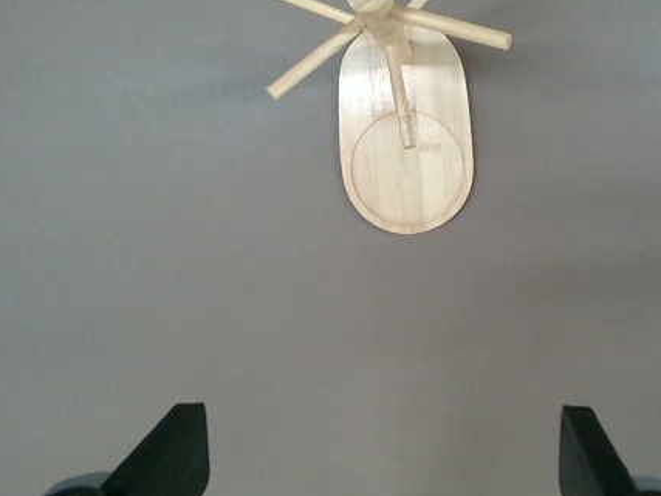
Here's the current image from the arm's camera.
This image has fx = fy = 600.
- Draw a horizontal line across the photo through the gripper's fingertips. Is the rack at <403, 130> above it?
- Yes.
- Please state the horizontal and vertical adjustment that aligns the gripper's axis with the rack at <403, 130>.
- Left 0.4 cm and up 9.9 cm.
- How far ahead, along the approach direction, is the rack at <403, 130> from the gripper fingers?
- 29.9 cm.
